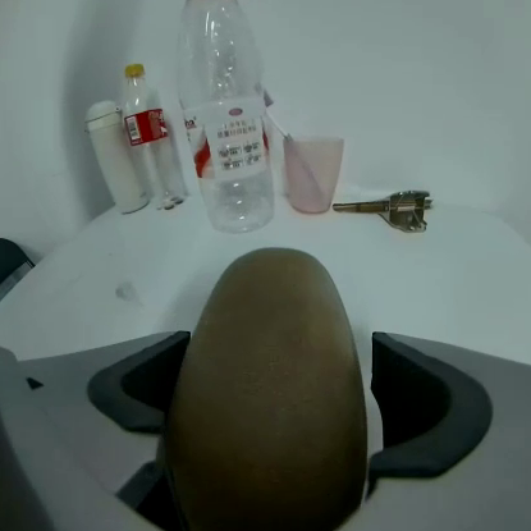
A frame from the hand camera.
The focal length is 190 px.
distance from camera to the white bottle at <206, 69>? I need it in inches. Approximately 5.8 inches.
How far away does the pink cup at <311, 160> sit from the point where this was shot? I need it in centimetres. Around 22.3 centimetres.
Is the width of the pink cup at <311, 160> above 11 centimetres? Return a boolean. False
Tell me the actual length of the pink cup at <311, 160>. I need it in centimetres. It's about 9.7 centimetres long.
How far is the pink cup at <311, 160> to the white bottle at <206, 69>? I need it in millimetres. Straight line: 152 millimetres.
